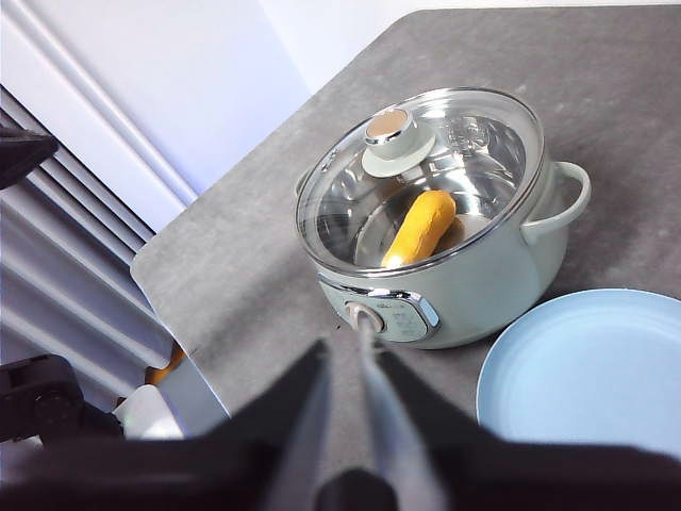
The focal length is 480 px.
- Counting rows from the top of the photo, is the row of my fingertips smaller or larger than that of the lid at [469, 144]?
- larger
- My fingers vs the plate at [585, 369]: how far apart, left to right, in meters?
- right: 0.191 meters
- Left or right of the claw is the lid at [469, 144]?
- right
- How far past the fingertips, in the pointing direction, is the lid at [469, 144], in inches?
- 14.0 inches
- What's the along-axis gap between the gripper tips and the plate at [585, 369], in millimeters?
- 212 millimeters
